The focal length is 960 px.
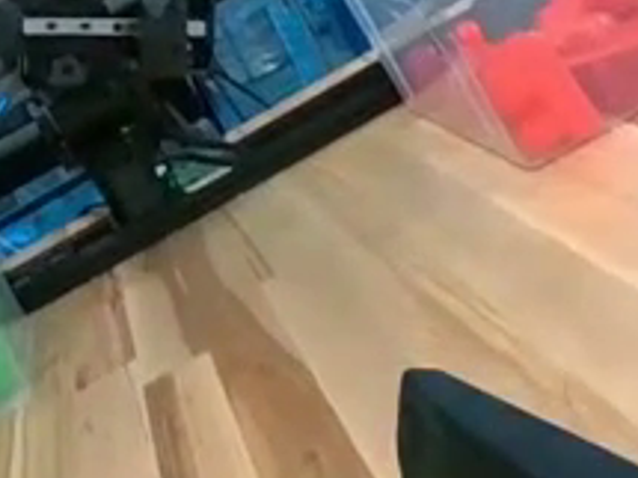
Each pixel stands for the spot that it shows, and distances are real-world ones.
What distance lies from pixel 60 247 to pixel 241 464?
16.34 inches

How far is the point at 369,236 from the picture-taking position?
1.946ft

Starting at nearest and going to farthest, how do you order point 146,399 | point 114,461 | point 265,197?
point 114,461 → point 146,399 → point 265,197

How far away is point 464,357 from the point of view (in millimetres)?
438

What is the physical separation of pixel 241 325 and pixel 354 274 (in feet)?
0.23

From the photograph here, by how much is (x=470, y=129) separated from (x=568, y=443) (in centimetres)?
54.3

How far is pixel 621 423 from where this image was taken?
1.192ft

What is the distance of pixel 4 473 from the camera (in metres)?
0.53

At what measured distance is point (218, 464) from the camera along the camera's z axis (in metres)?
0.45

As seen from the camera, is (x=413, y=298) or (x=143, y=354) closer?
(x=413, y=298)

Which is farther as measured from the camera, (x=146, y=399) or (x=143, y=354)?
(x=143, y=354)

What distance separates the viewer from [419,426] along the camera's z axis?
104mm

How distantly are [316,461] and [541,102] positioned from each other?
250 mm

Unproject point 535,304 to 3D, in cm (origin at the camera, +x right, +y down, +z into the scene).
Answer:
(9.4, 2.9, 45.2)

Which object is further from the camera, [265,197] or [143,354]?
[265,197]

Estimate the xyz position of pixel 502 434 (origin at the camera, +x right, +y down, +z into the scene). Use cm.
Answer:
(1.6, 1.8, 9.1)

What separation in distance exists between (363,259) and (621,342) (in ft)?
0.63

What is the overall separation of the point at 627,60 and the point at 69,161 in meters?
0.41

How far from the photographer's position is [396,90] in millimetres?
785

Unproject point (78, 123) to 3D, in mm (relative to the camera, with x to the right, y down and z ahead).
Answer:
(-180, -87, 702)

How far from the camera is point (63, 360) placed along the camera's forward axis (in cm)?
63.8

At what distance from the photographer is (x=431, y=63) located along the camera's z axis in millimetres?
613

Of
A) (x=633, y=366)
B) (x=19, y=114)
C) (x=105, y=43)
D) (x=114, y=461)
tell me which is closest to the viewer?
(x=633, y=366)
